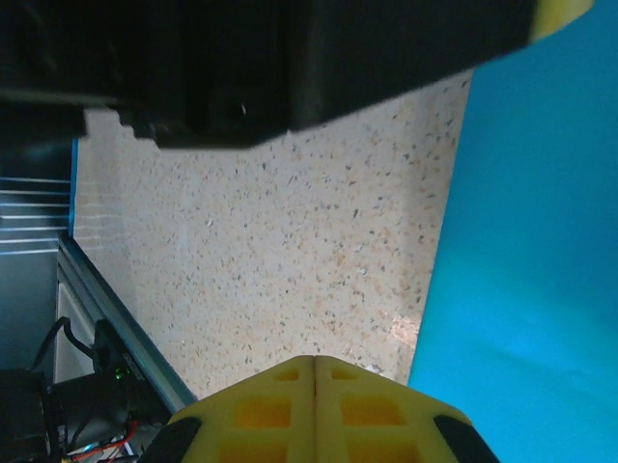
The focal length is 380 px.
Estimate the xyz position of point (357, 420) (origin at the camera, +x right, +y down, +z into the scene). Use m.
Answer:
(0.009, 0.036, 0.073)

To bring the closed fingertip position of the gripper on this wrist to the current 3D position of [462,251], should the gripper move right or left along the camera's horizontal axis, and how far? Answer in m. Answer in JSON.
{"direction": "right", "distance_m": 0.056}

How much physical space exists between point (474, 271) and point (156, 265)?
0.905 ft

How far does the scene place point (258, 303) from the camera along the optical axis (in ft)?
0.764

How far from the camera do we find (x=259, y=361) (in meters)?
0.235

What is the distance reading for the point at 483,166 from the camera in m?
0.136

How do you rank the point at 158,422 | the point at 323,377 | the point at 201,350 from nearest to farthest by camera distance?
the point at 323,377, the point at 201,350, the point at 158,422

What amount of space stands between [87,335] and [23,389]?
0.186 metres

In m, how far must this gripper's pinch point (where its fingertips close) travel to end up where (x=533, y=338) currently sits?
0.082

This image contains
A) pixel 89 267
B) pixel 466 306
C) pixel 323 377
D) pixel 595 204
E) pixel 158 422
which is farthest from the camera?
pixel 89 267

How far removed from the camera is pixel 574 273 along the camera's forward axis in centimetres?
11.8

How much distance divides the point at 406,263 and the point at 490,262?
3.4cm

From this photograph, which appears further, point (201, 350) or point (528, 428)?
point (201, 350)

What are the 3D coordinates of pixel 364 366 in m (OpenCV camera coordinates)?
(0.025, 0.062, 0.178)

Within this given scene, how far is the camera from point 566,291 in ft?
0.394

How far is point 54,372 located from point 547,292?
0.743 m

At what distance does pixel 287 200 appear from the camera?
0.689ft

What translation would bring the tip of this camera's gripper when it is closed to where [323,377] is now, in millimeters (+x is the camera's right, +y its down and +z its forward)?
(1, -5, -15)

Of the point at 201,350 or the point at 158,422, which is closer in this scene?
the point at 201,350

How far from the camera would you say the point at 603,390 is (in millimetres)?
114

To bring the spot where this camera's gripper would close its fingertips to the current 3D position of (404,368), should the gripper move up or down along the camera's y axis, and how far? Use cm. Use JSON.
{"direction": "down", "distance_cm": 2.3}

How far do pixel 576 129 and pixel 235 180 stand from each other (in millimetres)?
183

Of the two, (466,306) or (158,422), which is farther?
(158,422)

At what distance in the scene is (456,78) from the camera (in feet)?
0.463

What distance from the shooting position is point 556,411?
12.3cm

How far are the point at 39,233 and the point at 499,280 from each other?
0.640 m

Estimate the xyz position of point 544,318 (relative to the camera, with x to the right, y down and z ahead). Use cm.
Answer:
(7.8, 2.8, 12.5)
